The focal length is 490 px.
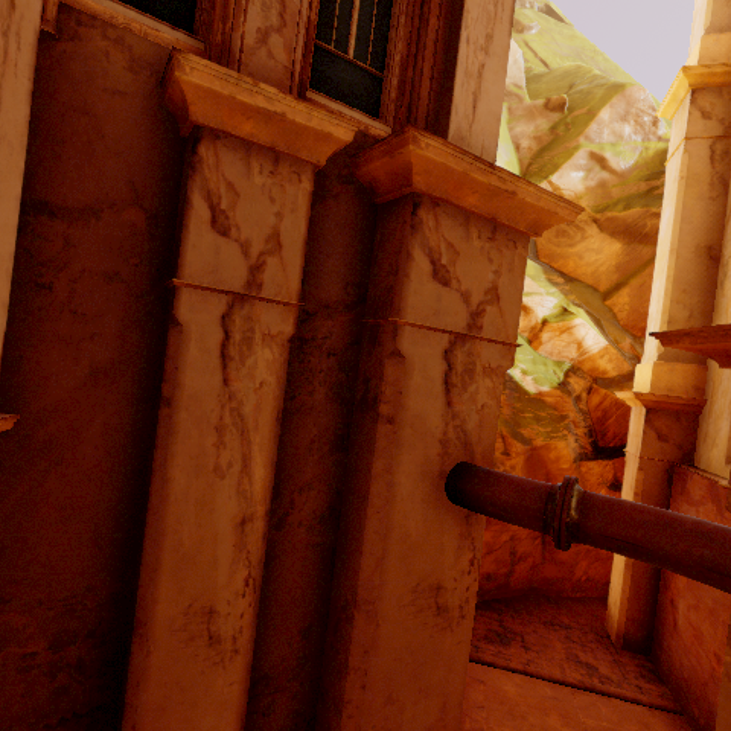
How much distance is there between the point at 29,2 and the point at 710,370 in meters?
11.9

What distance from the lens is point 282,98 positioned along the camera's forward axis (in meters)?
4.30

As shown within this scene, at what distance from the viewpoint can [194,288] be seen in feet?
13.8

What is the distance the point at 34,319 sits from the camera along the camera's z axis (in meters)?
3.83

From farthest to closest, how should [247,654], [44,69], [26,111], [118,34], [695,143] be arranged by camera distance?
[695,143]
[247,654]
[118,34]
[44,69]
[26,111]

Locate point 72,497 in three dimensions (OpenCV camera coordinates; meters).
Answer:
(-2.56, 1.15, 4.04)

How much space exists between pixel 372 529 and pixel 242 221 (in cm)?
340

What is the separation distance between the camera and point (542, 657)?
9.89m

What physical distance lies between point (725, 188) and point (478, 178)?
8394 mm

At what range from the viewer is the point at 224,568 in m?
4.47

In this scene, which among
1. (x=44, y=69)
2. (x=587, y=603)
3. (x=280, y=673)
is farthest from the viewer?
(x=587, y=603)

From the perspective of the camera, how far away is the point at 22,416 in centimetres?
381

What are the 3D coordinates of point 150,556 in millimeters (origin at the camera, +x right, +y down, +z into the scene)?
(-1915, 1692, 4149)

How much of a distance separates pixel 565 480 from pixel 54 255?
201 inches

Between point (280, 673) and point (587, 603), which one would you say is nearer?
point (280, 673)

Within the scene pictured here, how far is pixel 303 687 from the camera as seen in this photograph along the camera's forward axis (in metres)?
5.47

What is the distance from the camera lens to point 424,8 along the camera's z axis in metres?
5.84

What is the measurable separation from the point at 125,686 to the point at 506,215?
20.4 feet

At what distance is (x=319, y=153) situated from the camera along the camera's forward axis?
4709mm

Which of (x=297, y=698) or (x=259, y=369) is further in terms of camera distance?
(x=297, y=698)

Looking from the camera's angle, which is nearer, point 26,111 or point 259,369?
point 26,111

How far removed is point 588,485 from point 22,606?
13.1m

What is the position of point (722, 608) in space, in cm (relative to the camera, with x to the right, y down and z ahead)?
(548, 376, 786)
